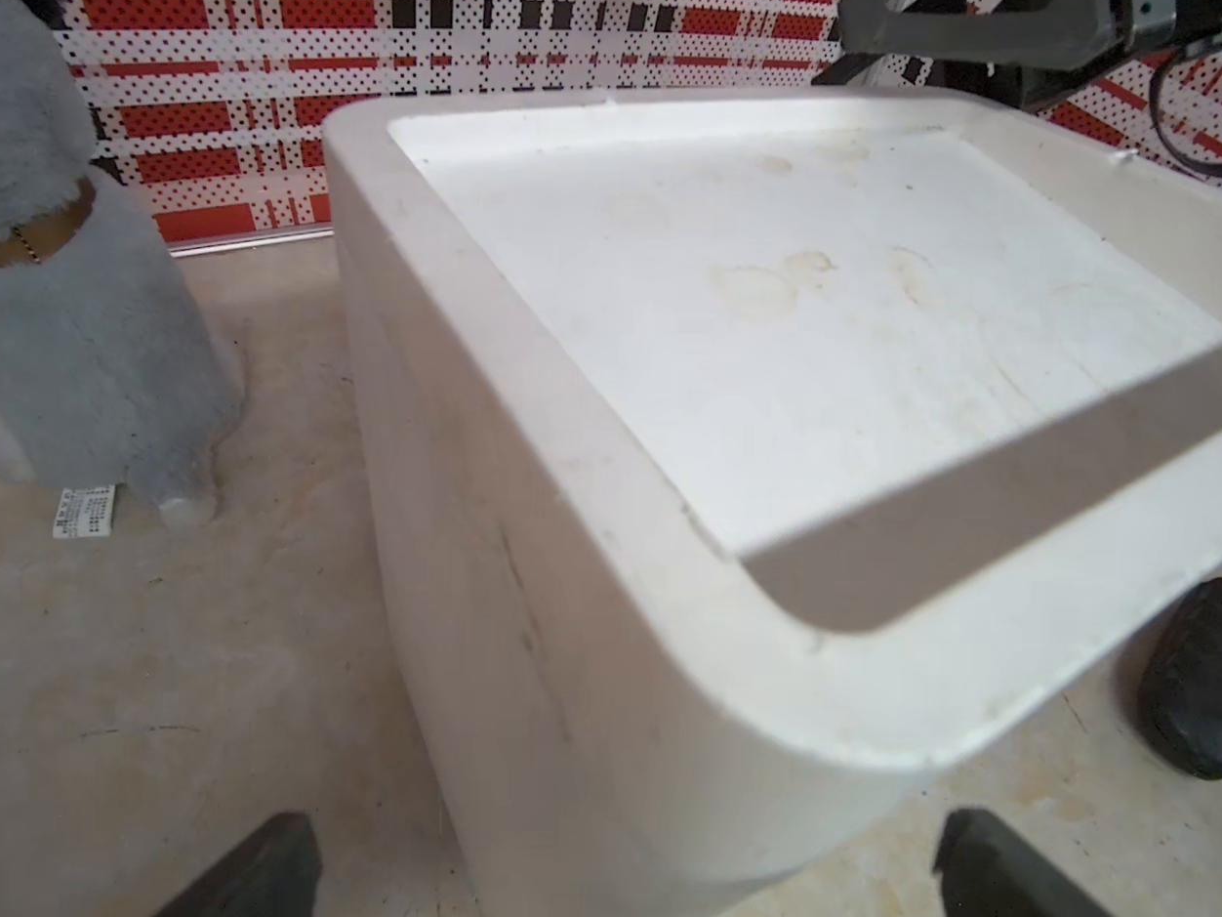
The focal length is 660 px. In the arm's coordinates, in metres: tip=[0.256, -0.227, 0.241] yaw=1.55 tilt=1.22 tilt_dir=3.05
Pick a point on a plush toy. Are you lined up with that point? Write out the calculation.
Plush toy: pixel (15, 339)
Where the gripper would land if it went straight down: (626, 845)
Gap right in the image ~ -0.261 m
Gap up in the image ~ 0.220 m
Image right, in the arm's axes = (cos(yaw), sin(yaw)) = (cos(1.55), sin(1.55)) = (0.021, 1.000)
Image up, in the arm's axes = (-sin(yaw), cos(yaw)) = (-1.000, 0.021)
Move = gap right * image right + gap up * image up = -0.261 * (0.021, 1.000) + 0.220 * (-1.000, 0.021) = (-0.225, -0.256) m
Target = tip + move = (0.256, -0.227) + (-0.225, -0.256) = (0.031, -0.483) m
Distance to move = sqrt((-0.225)**2 + (-0.256)**2) = 0.341 m
Lined up (within 0.02 m)? 0.341 >= 0.02, so no
